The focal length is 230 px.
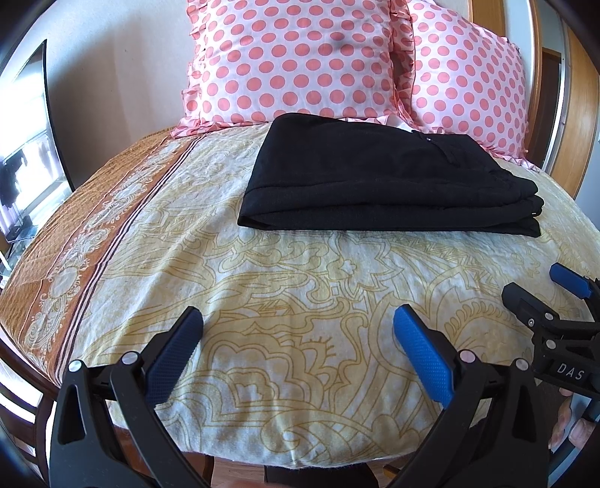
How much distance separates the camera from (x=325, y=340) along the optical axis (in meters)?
0.104

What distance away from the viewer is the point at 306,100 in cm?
36.8

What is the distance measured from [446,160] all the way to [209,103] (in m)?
0.430

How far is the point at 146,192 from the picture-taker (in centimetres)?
22.1

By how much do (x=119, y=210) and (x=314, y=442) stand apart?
0.270 m

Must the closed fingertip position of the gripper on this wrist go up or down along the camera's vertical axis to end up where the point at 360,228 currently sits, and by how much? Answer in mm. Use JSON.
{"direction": "up", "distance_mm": 47}

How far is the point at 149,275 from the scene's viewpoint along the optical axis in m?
0.129

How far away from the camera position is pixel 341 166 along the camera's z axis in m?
0.194

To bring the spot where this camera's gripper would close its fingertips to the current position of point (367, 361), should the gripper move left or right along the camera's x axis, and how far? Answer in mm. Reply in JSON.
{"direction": "right", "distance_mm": 32}

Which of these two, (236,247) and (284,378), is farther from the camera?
(236,247)

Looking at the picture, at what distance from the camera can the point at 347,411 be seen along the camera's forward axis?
0.078m

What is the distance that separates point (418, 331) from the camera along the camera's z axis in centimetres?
8.2

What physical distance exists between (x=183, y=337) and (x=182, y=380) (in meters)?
0.025

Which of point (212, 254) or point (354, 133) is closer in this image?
point (212, 254)

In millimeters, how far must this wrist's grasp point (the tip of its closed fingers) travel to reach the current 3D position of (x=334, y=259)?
36

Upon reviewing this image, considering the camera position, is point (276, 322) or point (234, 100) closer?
point (276, 322)

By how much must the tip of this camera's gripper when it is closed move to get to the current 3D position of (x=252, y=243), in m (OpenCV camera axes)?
(-0.032, -0.037, 0.023)

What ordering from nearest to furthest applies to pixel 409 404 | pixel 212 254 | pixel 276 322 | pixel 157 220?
pixel 409 404
pixel 276 322
pixel 212 254
pixel 157 220

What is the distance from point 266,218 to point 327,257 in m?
0.050

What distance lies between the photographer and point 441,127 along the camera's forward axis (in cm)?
36.3

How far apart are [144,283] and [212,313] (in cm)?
5.6

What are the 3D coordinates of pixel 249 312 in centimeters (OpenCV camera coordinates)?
(-2.6, 3.5, 11.5)

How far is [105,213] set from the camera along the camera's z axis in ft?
0.636

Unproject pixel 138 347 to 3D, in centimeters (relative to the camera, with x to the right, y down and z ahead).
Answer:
(-8.7, 5.5, 9.3)

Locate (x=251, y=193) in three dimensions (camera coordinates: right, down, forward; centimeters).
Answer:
(-3.5, -3.9, 16.3)

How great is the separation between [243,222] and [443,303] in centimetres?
14.3

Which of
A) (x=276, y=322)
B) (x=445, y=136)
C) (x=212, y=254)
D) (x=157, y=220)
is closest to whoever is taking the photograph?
(x=276, y=322)
